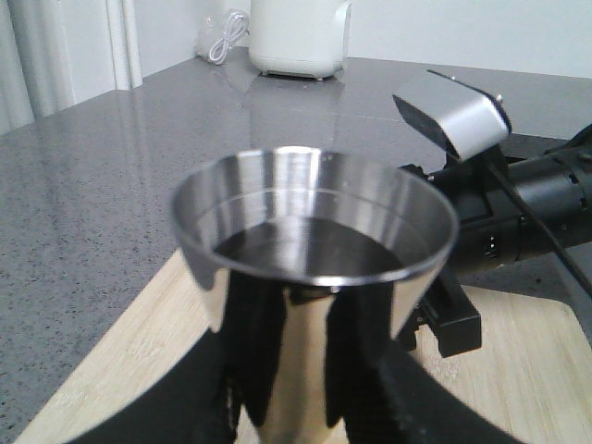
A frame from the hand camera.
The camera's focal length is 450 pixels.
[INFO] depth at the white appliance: 92 centimeters
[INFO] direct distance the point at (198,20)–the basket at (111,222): not visible
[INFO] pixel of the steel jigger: (314,278)
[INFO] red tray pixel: no red tray in this image
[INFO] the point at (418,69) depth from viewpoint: 116 centimeters
